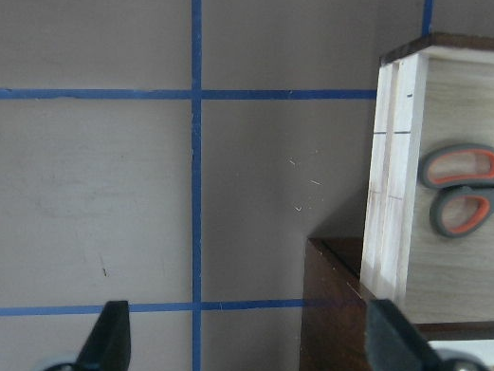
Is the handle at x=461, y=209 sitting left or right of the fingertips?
The answer is right.
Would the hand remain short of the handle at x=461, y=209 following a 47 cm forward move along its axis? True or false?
false
